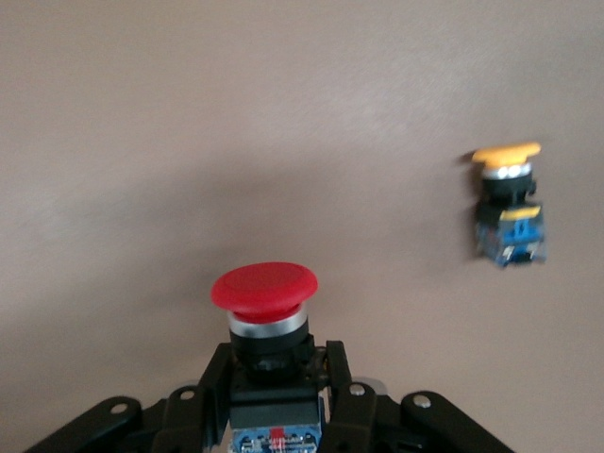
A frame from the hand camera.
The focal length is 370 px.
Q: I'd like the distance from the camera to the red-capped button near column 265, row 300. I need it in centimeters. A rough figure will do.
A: 12
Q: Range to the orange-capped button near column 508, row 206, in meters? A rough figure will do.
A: 0.24
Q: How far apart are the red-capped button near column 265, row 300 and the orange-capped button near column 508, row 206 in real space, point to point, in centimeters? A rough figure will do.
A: 19
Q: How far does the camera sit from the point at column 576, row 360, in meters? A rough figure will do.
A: 0.29
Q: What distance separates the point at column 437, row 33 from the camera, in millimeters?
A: 240
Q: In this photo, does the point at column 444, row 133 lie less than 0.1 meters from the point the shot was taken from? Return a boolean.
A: false
